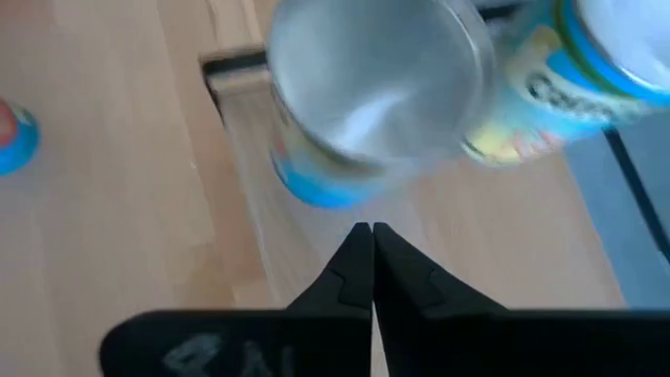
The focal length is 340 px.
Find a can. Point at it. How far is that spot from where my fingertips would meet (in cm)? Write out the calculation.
Where the fingertips would meet: at (366, 244), depth ≈ 10.9 cm
Can: at (19, 132), depth ≈ 28.3 cm
Ahead = object depth - fingertip depth = 28.3 - 10.9 = 17.4 cm
Right of the fingertips ≈ -27.4 cm
Down from the fingertips ≈ -6.4 cm
Total distance = √(ahead² + right² + down²) = √(17.4² + (-27.4)² + (-6.4)²) = 33.1 cm
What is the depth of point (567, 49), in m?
0.12
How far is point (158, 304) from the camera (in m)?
0.29
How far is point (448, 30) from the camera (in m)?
0.10
